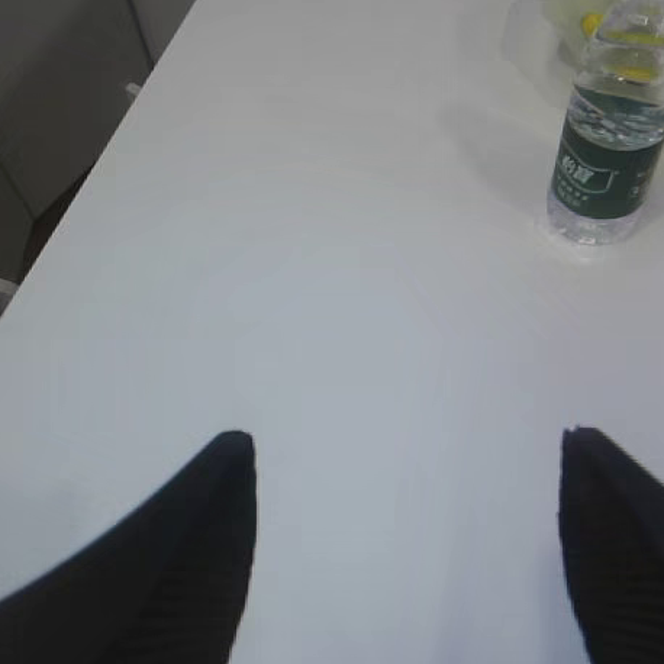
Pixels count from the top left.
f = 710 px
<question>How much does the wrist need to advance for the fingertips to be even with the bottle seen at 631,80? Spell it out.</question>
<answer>Twenty-eight centimetres</answer>
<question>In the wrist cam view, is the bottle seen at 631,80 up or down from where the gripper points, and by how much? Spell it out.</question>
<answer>Up: four centimetres</answer>
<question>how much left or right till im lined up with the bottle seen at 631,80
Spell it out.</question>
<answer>Right: twelve centimetres</answer>
